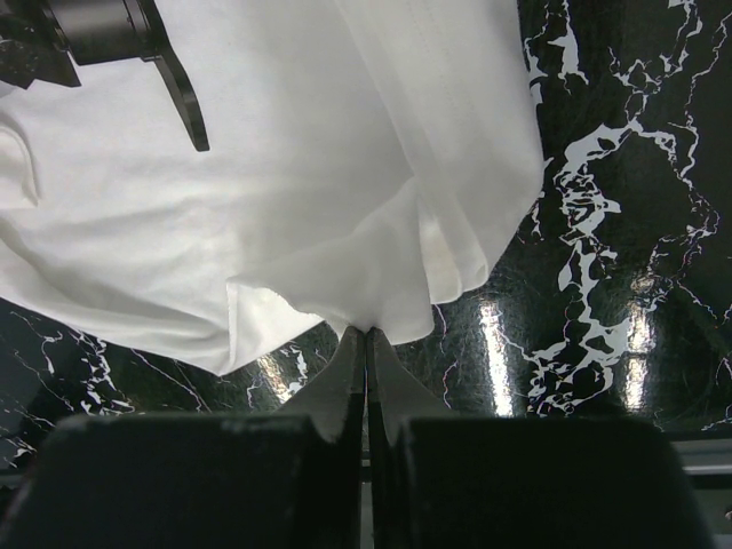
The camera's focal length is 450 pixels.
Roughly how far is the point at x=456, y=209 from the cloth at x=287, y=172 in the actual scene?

Estimated: 3in.

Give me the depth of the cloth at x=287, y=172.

I'd estimate 8in.

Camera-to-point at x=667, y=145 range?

Depth: 7in.

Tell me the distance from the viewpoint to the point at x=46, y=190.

9in.

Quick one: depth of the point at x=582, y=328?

Depth: 10in.

